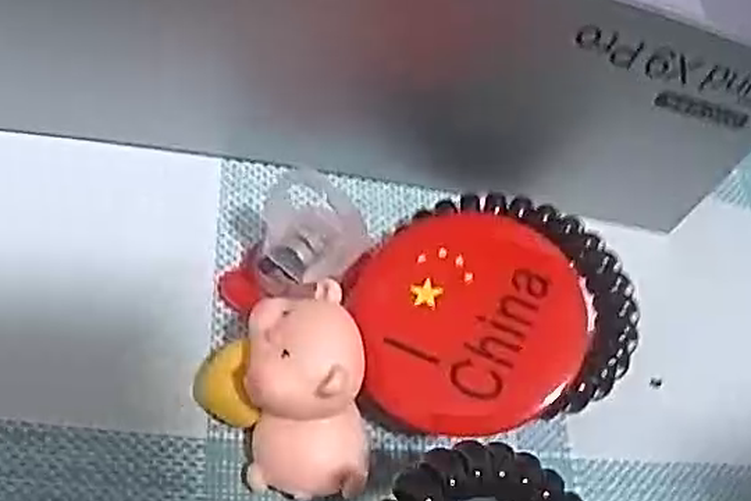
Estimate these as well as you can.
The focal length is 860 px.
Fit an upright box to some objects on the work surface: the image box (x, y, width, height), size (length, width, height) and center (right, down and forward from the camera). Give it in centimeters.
- pink pig figurine: [243, 281, 126, 220]; [3.1, 1.8, 1.9]; [-1.3, 2.5, 13.9] cm

